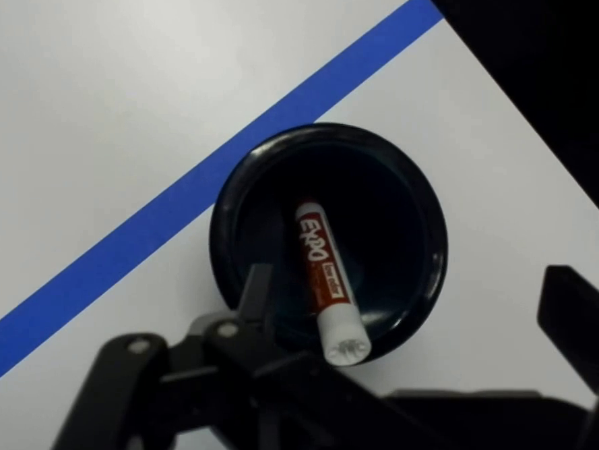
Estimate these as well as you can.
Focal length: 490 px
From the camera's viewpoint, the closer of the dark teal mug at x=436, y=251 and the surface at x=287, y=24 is the dark teal mug at x=436, y=251.
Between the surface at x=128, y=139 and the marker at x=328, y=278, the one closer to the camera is the marker at x=328, y=278.
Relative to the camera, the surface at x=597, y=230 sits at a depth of 13.2 in.
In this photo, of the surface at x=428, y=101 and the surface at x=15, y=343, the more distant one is the surface at x=428, y=101.
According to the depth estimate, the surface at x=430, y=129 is 12.7 in from the camera.
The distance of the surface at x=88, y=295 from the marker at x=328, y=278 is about 5.8 in.
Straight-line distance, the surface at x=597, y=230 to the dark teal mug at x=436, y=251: 7.4 in.
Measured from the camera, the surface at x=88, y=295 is 11.0 in away.
